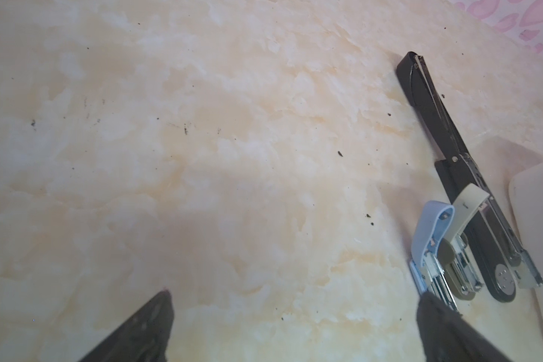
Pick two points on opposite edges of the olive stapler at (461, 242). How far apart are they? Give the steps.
Real size: about 10.7 cm
Endpoints: (458, 298), (466, 186)
Apparent size = sqrt((466 - 458)^2 + (298 - 186)^2) = 112 px
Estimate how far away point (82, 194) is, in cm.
16.6
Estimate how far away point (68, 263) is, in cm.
15.0
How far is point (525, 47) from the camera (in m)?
0.576
